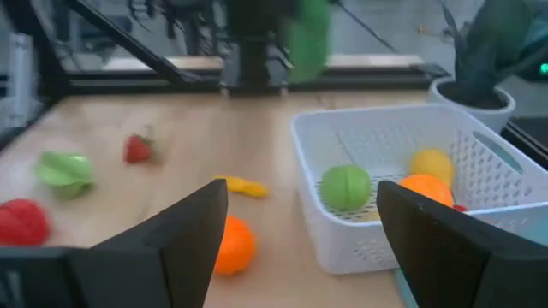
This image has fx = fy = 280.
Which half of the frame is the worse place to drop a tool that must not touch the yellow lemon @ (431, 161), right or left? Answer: right
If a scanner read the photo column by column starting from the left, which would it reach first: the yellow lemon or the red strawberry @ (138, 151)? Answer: the red strawberry
